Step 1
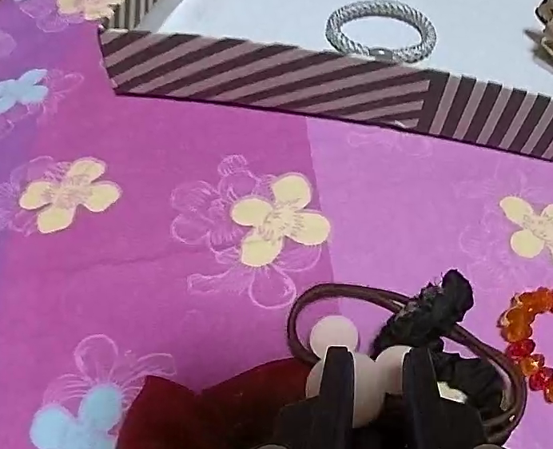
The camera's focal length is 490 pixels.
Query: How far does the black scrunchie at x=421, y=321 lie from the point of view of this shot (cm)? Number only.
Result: 14.4
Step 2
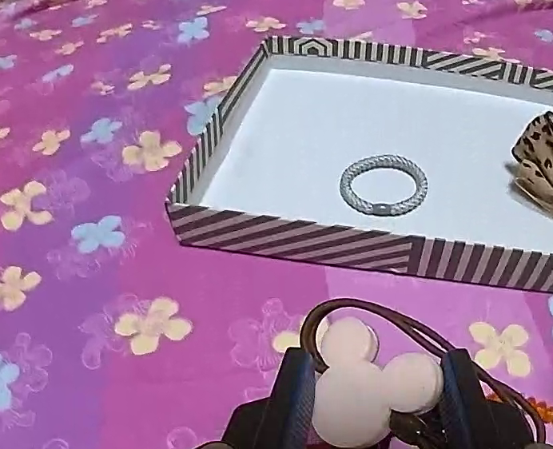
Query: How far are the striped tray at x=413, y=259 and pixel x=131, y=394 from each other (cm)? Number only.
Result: 17.3
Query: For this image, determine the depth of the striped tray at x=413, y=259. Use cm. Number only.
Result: 26.8
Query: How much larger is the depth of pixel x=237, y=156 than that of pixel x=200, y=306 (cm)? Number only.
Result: 8.6
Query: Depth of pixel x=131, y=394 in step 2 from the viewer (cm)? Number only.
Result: 24.7
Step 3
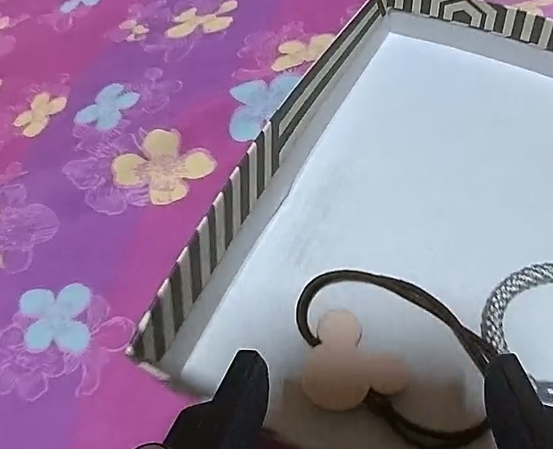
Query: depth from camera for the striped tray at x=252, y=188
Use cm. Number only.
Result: 18.0
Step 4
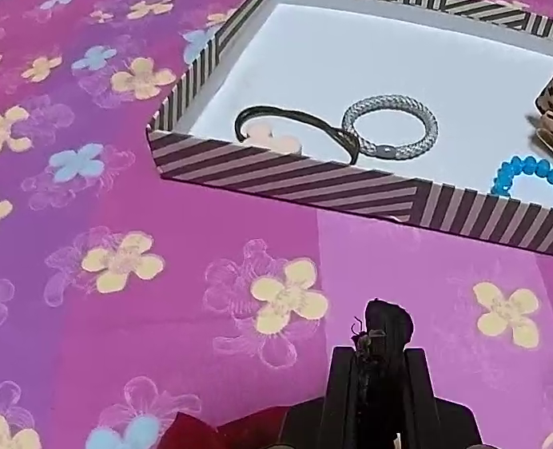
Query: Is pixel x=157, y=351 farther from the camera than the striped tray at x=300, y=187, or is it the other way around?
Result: striped tray at x=300, y=187
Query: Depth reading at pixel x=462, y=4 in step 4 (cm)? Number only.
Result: 35.7
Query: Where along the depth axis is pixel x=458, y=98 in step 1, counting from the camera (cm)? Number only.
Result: 18.5
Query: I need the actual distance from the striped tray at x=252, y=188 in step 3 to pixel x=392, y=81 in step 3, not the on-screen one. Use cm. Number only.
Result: 10.7
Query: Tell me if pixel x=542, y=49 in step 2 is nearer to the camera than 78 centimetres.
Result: Yes.
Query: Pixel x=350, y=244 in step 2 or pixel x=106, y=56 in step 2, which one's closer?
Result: pixel x=350, y=244 in step 2
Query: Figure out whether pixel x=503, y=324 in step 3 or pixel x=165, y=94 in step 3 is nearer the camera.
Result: pixel x=503, y=324 in step 3
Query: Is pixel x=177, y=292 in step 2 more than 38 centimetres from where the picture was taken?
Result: No.
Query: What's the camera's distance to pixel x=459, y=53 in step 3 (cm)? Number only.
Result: 24.7
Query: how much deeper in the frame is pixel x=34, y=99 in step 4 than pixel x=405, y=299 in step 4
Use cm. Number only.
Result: 9.6
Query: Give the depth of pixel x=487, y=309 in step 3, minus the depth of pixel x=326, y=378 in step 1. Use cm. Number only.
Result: 5.6
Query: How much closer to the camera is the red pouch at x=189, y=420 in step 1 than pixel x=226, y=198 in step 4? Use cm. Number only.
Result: 13.7
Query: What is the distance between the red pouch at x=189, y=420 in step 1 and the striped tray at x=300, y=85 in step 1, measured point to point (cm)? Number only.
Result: 13.6
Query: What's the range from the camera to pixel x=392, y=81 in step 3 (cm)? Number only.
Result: 23.9
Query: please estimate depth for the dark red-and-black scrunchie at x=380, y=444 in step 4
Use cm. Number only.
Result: 10.2
